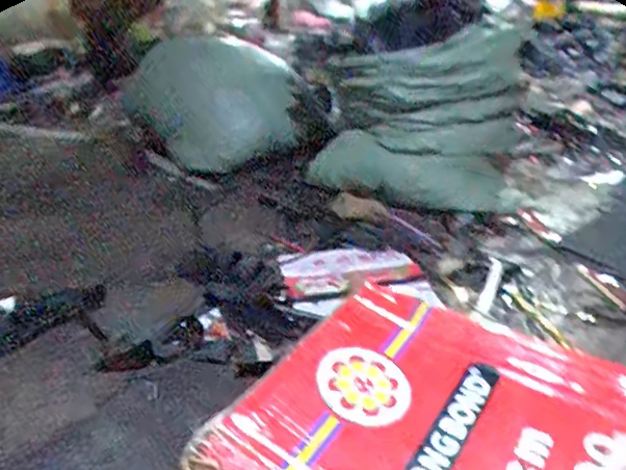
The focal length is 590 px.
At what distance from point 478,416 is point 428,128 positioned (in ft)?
4.329

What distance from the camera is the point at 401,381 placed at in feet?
1.388

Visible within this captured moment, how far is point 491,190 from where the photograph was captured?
169.9 centimetres

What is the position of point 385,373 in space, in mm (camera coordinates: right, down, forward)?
(52, 100, 424)

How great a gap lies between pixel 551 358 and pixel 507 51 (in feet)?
4.427

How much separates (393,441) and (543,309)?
1004 mm

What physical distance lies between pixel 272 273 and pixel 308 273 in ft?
0.290

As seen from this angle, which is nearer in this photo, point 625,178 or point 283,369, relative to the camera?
point 283,369

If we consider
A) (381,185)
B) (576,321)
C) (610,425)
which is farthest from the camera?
(381,185)

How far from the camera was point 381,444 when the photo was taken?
37.9cm

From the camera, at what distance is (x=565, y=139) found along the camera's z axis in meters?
2.153

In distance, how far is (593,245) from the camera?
5.029 ft

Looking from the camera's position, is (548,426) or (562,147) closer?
(548,426)

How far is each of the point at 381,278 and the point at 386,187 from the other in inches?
13.22

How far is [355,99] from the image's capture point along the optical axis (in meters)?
1.702

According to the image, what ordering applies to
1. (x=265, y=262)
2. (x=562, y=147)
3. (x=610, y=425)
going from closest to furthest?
(x=610, y=425) → (x=265, y=262) → (x=562, y=147)

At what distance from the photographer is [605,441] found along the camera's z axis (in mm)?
375

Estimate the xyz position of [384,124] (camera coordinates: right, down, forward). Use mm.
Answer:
(202, -314, 1671)

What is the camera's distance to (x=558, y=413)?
0.395 meters

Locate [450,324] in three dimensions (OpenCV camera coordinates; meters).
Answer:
(0.108, 0.070, 0.461)

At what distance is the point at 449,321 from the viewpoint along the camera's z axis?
0.464 metres

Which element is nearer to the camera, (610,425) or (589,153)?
(610,425)

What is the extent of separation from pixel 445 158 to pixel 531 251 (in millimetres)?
370
